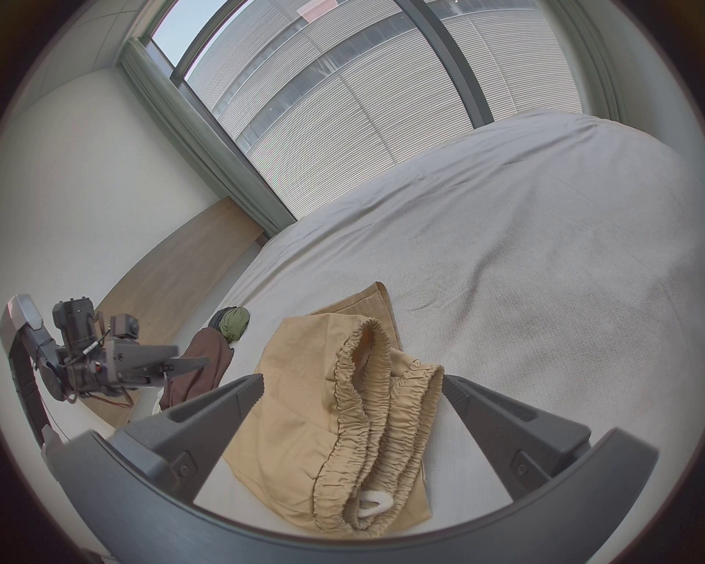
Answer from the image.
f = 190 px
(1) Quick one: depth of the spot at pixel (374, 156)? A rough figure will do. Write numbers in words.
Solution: One thousand thirty millimetres
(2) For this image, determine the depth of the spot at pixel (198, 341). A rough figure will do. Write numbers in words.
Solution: Four hundred seventy-four millimetres
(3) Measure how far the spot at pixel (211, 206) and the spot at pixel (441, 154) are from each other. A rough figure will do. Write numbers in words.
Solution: One thousand three hundred eighty-two millimetres
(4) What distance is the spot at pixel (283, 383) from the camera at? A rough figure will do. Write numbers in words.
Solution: One hundred eighty-three millimetres
